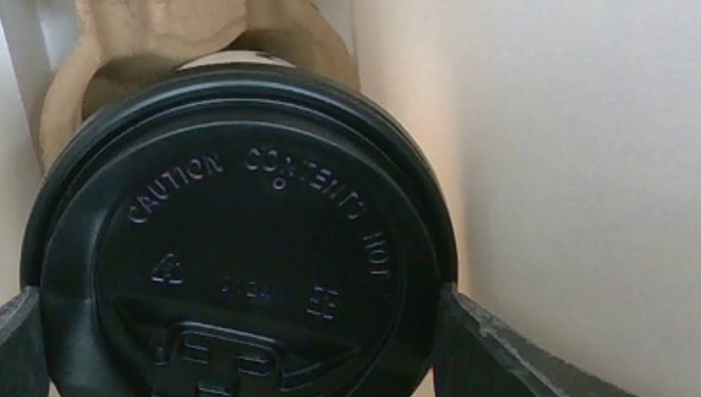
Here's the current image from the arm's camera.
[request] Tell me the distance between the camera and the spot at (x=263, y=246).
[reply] 136 mm.
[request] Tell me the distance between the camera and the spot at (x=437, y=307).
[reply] 145 mm.
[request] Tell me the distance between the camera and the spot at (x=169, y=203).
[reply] 132 mm.
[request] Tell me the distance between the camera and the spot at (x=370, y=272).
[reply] 139 mm.
